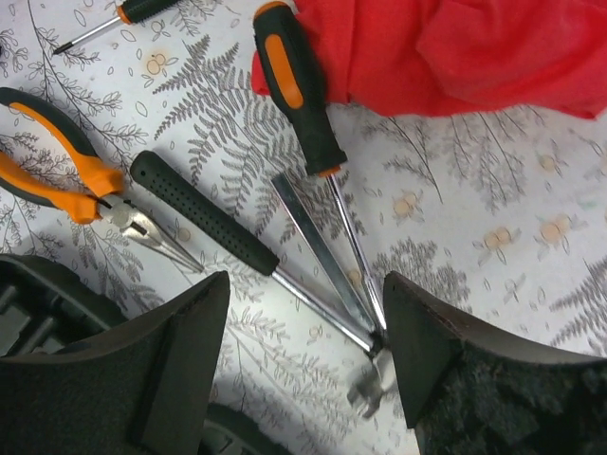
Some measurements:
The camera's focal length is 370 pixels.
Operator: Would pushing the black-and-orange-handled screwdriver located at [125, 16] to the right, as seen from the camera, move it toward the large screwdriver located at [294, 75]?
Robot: yes
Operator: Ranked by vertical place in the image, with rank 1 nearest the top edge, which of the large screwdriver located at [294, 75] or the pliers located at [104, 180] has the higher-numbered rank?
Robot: the pliers
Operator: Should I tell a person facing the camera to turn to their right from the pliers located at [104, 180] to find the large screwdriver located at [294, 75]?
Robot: no
